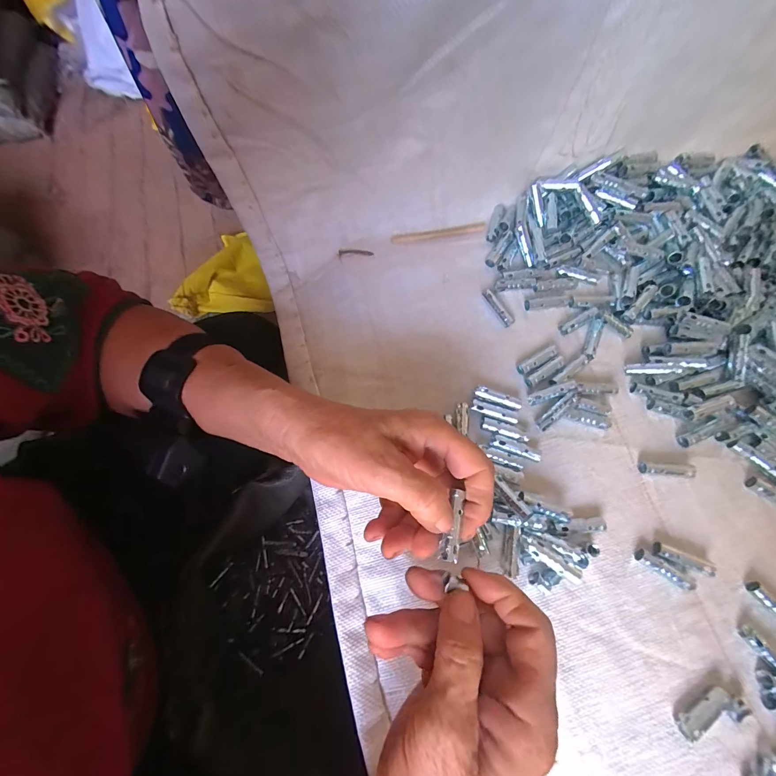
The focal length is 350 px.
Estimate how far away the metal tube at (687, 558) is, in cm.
25.8
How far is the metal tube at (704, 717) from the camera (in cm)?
22.7
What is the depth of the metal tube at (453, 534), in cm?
19.5
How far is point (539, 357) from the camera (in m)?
0.304
